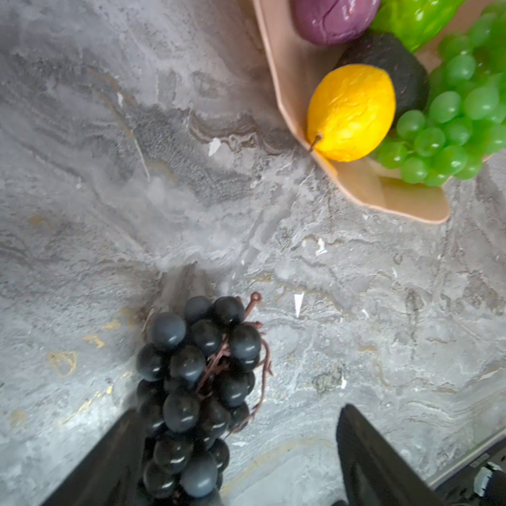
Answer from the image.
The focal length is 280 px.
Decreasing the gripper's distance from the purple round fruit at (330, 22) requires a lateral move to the right.
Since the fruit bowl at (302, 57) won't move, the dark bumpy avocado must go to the left in the image to meet it.
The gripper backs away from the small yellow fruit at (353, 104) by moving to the left.
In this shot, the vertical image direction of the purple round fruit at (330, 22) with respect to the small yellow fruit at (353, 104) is up.
